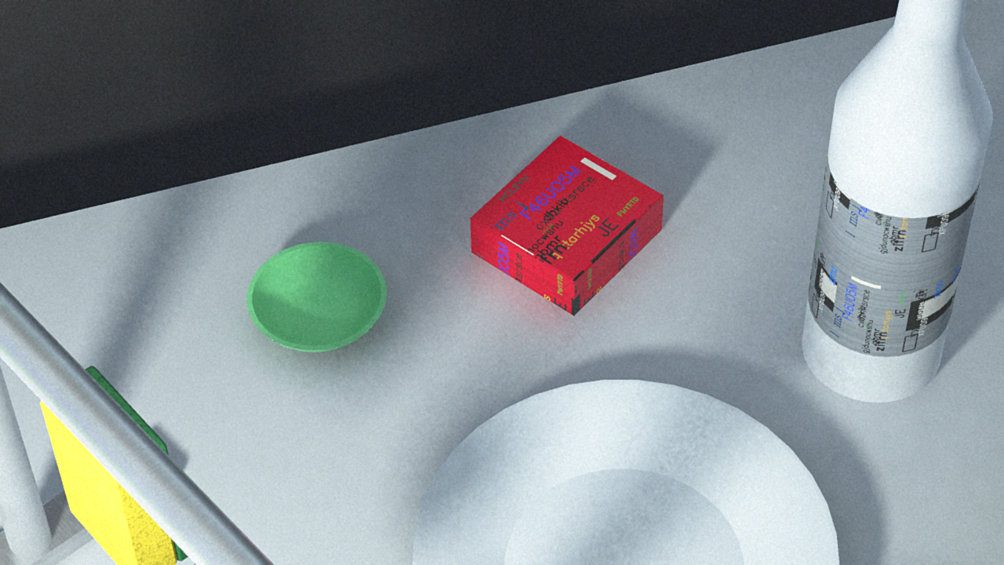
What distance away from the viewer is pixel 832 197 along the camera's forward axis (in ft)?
3.716

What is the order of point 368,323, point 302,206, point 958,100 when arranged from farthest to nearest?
point 302,206 → point 368,323 → point 958,100

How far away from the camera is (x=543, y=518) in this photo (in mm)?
1173

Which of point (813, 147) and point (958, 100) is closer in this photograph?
point (958, 100)

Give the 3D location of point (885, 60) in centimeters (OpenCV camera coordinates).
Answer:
(18.0, -10.4, 106.8)

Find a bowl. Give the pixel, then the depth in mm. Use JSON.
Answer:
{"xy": [316, 296], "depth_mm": 1270}

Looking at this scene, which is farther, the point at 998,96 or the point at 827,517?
the point at 998,96

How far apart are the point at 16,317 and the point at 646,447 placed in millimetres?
376

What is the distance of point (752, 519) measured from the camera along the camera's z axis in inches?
45.92

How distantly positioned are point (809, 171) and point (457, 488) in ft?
1.014

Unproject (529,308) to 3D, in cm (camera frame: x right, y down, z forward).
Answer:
(1.6, 1.5, 126.7)

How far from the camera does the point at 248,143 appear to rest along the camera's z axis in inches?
57.99

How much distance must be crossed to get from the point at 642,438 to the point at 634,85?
0.269 meters

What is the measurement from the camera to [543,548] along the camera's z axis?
3.810 feet

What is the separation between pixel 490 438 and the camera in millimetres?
1188

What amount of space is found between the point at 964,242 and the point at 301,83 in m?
0.480

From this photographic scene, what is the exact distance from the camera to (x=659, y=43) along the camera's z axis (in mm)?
1521

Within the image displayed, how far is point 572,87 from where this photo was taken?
1.527m
